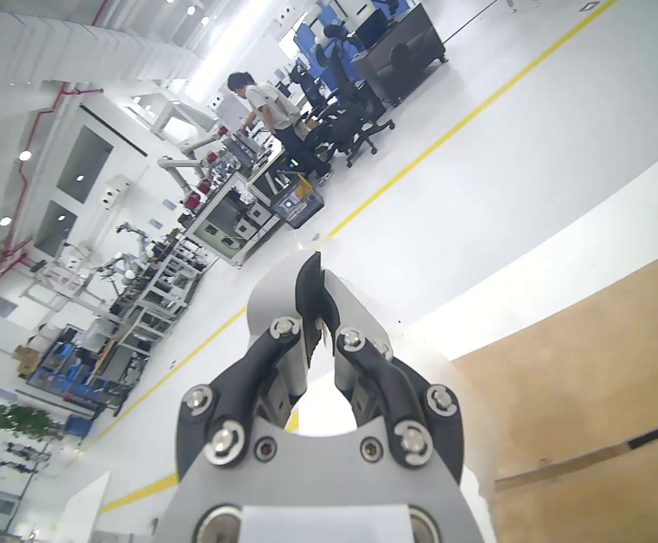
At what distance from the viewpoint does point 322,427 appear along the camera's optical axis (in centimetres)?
55.2

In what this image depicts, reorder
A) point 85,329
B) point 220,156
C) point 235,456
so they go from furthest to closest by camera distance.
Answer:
point 85,329, point 220,156, point 235,456

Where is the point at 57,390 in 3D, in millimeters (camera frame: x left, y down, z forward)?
(4596, 2021, 3727)

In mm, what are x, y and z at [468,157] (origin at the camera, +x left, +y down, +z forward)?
(-921, -751, 1642)

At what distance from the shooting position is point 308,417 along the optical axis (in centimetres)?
59.5

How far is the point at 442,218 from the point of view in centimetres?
150.1

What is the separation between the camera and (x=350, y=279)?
1.76 metres

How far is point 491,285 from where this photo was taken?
47.3 centimetres

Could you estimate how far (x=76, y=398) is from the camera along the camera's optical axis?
392.3 cm

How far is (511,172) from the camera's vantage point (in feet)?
4.41

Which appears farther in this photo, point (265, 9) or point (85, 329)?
point (265, 9)

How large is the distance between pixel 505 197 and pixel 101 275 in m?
5.79

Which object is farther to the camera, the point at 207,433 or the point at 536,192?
the point at 536,192

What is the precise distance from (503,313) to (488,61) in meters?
2.85

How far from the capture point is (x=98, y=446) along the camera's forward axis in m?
3.59

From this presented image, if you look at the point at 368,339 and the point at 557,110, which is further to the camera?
the point at 557,110

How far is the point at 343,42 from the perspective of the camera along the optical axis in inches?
112.56

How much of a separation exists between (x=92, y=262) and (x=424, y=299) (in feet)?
21.63

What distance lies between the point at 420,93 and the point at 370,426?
3.47 m

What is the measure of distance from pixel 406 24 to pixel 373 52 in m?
0.43

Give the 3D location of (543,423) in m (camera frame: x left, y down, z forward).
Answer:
(-0.187, 0.132, 0.207)

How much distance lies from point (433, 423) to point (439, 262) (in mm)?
1399

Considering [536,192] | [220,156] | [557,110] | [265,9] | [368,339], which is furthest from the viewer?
[265,9]
